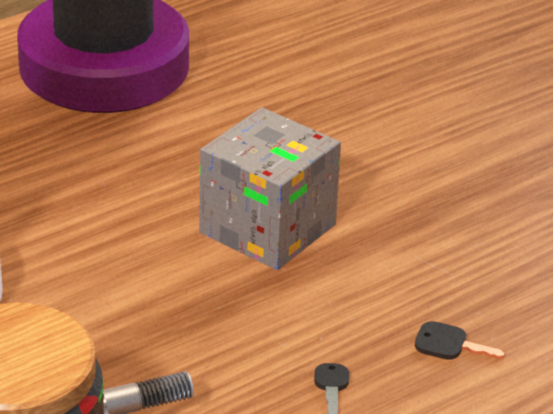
Q1. What's the depth of the key seen at (332, 382) in this frame, in metres? No need to be exact.
A1. About 1.06 meters

Q2. what is distance of the surface at (143, 112) to the camera
Report lengths in metres. No need to be exact.
A2. About 1.29 meters

Q3. For the log: distance between the key seen at (332, 382) and the surface at (301, 313), in metres? No need to be exact.
A3. About 0.07 meters

Q4. If you measured straight from the box seen at (269, 187) to the surface at (143, 112) with a ruler, what would you get, in metres? No need to be exact.
A4. About 0.20 meters

Q5. Distance of the box seen at (269, 187) from the lens, in metres? No need to be exact.
A5. About 1.12 meters

Q6. Guess how far the surface at (257, 215) is from the lens. Report lengths in metres. No need to be exact.
A6. About 1.14 meters

